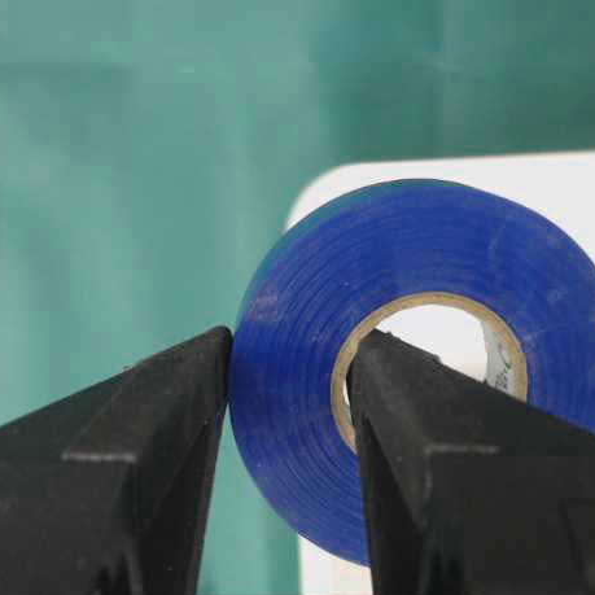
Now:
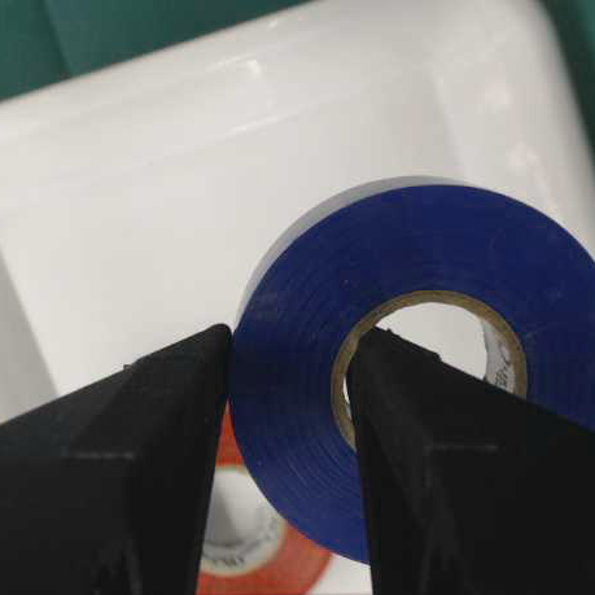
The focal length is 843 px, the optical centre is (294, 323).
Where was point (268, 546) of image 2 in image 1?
hidden
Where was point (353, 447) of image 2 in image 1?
moved
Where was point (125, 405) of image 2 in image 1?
on the gripper
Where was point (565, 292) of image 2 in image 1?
moved
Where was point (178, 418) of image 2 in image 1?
on the gripper
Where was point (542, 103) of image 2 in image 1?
out of view
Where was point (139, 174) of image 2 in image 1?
hidden
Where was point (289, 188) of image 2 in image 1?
hidden
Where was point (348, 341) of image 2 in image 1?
moved
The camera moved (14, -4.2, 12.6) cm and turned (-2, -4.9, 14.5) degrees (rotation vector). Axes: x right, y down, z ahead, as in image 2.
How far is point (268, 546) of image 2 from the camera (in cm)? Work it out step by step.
Match in image 1: hidden, so can't triangulate
Depth by eye ≈ 28.2 cm
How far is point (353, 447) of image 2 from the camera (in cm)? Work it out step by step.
Match in image 1: it moved, so can't triangulate
Depth by eye ≈ 14.7 cm
